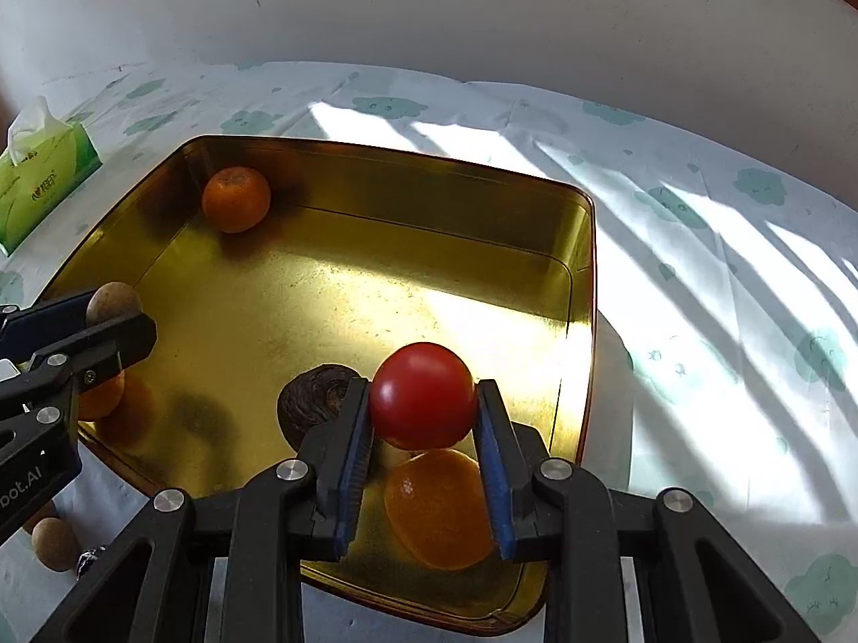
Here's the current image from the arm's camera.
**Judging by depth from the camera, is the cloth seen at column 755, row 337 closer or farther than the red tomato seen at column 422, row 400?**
farther

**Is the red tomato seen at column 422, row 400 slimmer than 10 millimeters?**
No.

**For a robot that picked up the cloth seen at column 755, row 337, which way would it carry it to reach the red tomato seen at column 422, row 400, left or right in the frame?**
left

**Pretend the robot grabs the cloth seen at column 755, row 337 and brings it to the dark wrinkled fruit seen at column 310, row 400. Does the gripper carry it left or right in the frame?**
left

